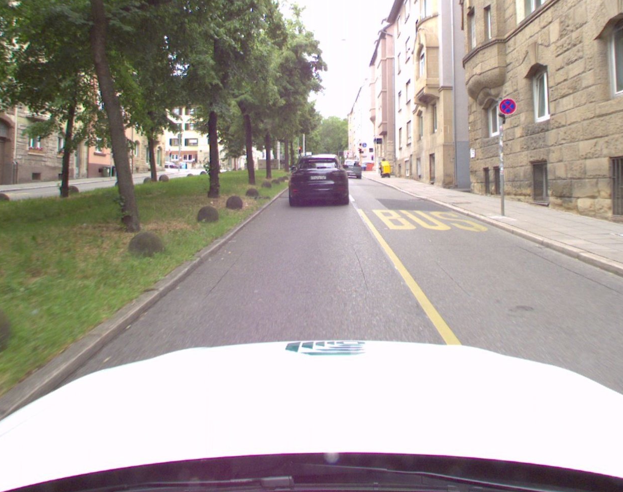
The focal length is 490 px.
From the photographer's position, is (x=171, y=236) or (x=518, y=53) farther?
(x=518, y=53)

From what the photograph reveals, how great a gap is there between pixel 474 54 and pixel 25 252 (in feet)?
53.6

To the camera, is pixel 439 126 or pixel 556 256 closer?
pixel 556 256

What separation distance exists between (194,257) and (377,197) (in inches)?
499

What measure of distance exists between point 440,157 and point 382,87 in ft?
79.4

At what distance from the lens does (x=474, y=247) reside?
850 centimetres

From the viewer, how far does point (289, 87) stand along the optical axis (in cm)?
2094

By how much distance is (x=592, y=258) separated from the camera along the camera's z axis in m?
7.29

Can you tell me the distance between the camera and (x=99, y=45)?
8698mm

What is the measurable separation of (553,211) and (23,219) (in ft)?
40.8

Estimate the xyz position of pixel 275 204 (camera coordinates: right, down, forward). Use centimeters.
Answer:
(-122, -147, 1683)

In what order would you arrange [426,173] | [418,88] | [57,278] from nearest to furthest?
[57,278] → [418,88] → [426,173]

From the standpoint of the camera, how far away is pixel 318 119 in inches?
2108

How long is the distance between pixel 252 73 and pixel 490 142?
9278mm

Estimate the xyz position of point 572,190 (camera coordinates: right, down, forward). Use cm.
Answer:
(667, -143, 1231)

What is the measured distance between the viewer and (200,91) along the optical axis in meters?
13.7

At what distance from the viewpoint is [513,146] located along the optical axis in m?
15.9

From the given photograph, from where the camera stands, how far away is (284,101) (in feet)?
69.4

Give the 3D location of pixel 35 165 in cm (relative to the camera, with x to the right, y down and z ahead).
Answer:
(-1767, -516, 3127)

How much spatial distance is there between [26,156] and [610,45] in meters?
31.6

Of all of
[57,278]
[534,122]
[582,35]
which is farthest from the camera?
[534,122]

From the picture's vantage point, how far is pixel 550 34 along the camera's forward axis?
1271cm
